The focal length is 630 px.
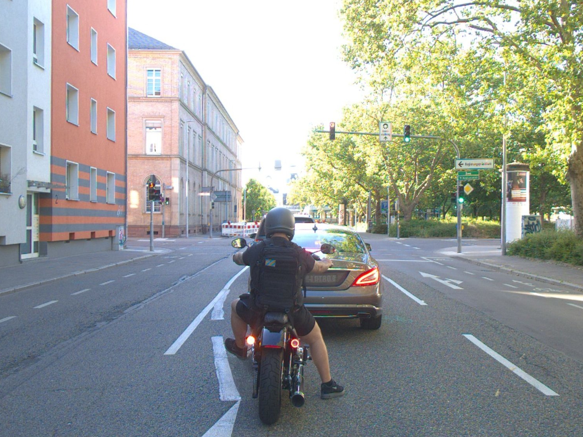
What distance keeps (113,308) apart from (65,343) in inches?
129

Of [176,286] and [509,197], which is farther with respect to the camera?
[509,197]

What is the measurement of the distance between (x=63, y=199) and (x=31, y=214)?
1.77 metres

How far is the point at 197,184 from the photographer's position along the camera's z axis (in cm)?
5790

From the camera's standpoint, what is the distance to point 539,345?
7792 mm

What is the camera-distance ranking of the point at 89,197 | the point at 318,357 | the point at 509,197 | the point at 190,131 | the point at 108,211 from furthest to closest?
the point at 190,131
the point at 509,197
the point at 108,211
the point at 89,197
the point at 318,357

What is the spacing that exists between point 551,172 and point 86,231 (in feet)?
58.3

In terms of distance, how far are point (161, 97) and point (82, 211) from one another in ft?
82.4

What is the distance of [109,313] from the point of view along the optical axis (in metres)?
10.6

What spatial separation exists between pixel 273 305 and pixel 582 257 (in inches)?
687

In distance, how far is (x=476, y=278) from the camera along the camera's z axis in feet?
56.2

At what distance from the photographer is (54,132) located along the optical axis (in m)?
22.2

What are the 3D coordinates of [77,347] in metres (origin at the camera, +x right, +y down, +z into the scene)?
(-2.62, 1.51, 7.78)

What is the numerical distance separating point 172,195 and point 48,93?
87.8 feet

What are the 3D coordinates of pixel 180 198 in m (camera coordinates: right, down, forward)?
(-8.56, -1.50, 48.97)

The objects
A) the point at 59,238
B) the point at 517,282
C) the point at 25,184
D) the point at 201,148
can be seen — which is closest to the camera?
the point at 517,282

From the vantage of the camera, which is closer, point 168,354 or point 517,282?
point 168,354

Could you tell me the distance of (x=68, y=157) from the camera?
23536 mm

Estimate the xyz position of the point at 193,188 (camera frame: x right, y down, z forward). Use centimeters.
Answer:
(-856, -251, 5532)

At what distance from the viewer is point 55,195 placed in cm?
2231

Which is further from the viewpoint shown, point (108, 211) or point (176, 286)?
point (108, 211)

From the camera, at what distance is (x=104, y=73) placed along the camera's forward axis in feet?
91.1

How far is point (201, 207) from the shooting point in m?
60.2
